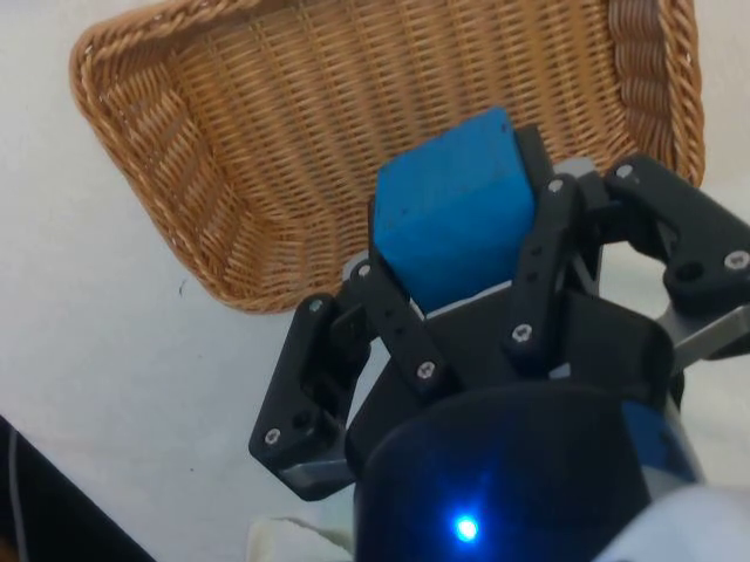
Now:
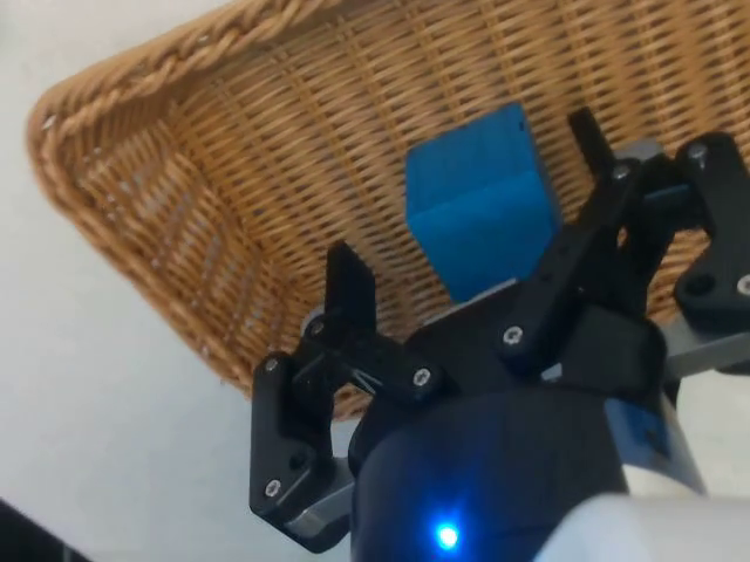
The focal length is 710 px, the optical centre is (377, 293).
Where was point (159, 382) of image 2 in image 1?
[128, 284]
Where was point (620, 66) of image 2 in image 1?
[491, 63]
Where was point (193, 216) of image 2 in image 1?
[177, 138]
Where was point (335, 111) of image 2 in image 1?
[291, 72]
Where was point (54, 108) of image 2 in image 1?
[95, 39]
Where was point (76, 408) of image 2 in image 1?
[55, 302]
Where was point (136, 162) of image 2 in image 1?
[141, 90]
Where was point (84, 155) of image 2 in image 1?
[108, 77]
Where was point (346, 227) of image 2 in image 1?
[291, 163]
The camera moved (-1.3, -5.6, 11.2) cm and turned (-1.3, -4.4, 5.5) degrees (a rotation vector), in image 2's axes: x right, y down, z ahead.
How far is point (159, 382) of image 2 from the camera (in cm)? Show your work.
Match in image 1: (128, 284)
Lens distortion: small
Without the rotation = (128, 284) rotated by (1.3, 4.4, -5.5) degrees = (187, 289)
Shift in y = 289 - 382 = -93 px
Pixels from centre = 289 - 293 = -4 px
Depth = (focal length * move down - pixels from centre * move ahead) / shift = (710 * (-5.6) - (-4) * 11.2) / (-93) = (-3976 - (-44.8)) / (-93) = -3931.2 / (-93) = 42.3 cm
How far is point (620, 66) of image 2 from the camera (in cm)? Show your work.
Match in image 1: (491, 63)
Lens distortion: small
Without the rotation = (491, 63) rotated by (1.3, 4.4, -5.5) degrees = (525, 29)
Shift in x = 525 - 620 = -95 px
Pixels from centre = 525 - 377 = 148 px
Depth = (focal length * move right - pixels from centre * move ahead) / shift = (710 * (-1.3) - 148 * 11.2) / (-95) = (-923 - 1657.6) / (-95) = -2580.6 / (-95) = 27.2 cm
